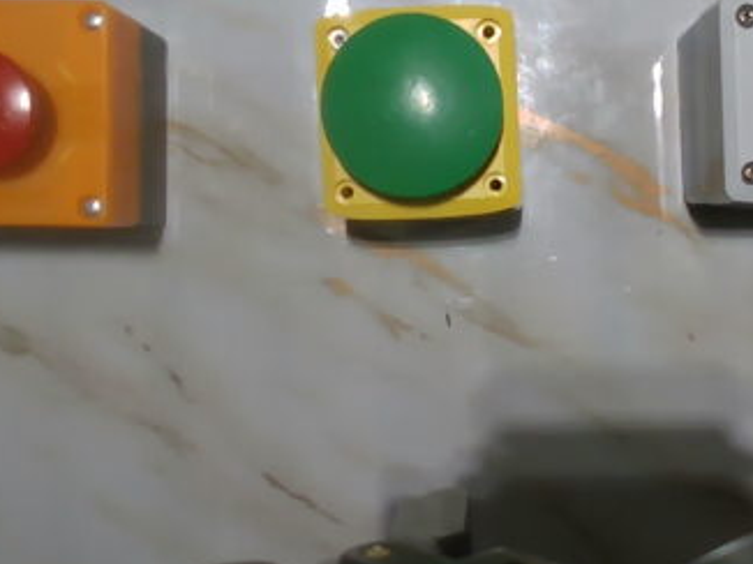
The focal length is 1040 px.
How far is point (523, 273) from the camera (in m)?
0.431
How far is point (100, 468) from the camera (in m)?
0.432
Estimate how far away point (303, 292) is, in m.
0.431
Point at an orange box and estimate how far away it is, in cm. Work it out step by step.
Pixel: (72, 40)
Edges: (21, 225), (23, 1)
Apparent span = √((23 − 21)² + (225 − 1)²) = 224 px
Physical span ≈ 7.7 cm
Distance = focal length × physical span ÷ apparent span = 1040 × 7.7 ÷ 224 = 35.8 cm
